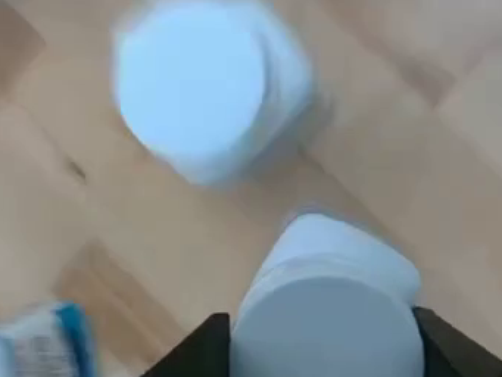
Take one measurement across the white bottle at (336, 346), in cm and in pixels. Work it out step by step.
Actual size ~ 3.5 cm
Edges: (237, 313), (423, 375)
Size in the image = sqrt((423 - 237)**2 + (375 - 313)**2) = 196 px
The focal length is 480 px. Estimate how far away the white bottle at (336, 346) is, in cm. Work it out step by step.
Depth = focal length * actual size / size in the image = 480 * 3.5 / 196 = 8.6 cm
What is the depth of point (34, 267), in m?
0.235
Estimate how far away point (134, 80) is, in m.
0.117
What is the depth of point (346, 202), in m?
0.192
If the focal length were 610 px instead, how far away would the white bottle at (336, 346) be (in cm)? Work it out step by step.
Depth = focal length * actual size / size in the image = 610 * 3.5 / 196 = 10.9 cm
